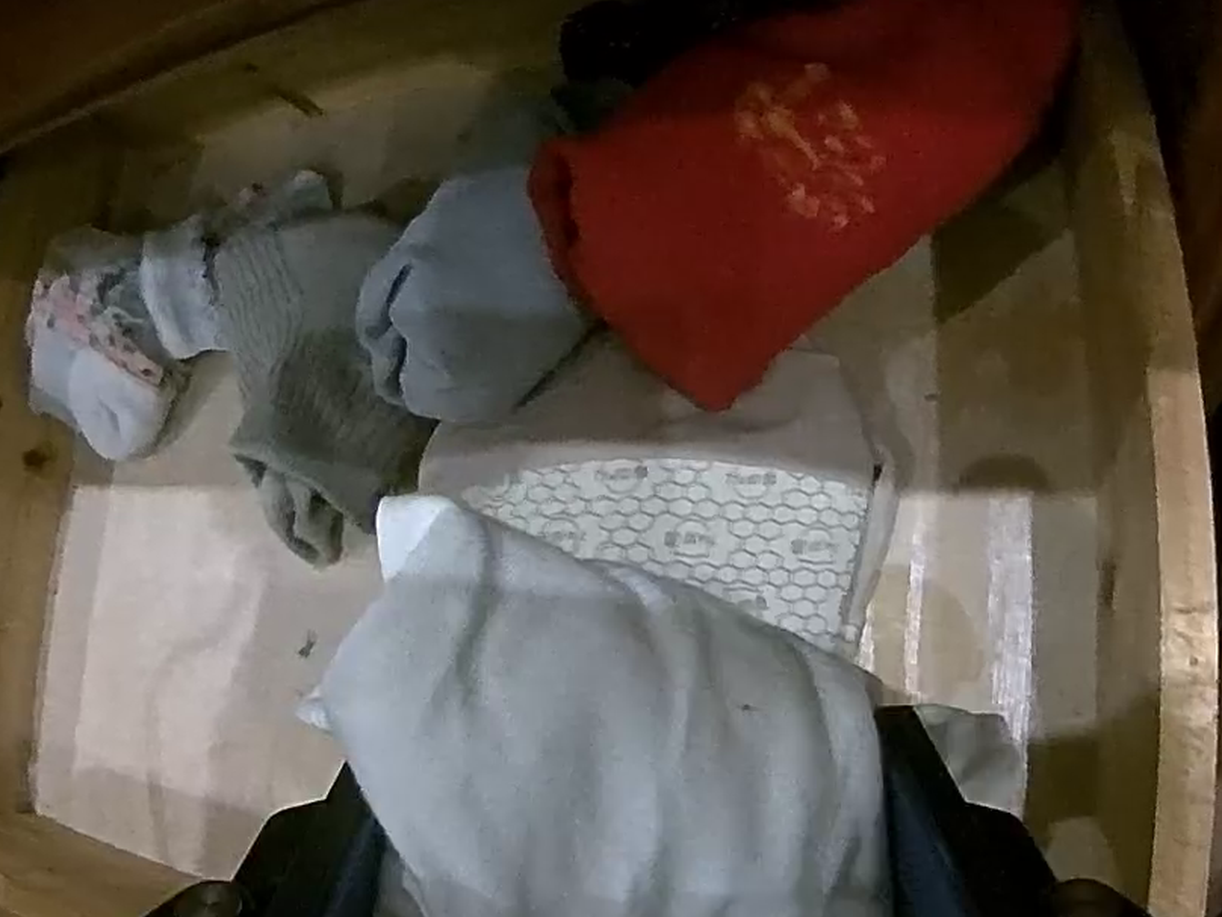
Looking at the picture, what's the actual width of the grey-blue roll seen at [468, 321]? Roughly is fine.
I'd say 0.05 meters.
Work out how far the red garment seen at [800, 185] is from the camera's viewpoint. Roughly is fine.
I'd estimate 0.17 meters.
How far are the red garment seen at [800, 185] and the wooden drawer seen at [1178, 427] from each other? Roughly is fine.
They're about 0.08 meters apart.
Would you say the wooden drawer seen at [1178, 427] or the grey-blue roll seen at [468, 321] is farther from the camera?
The grey-blue roll lies farther out.
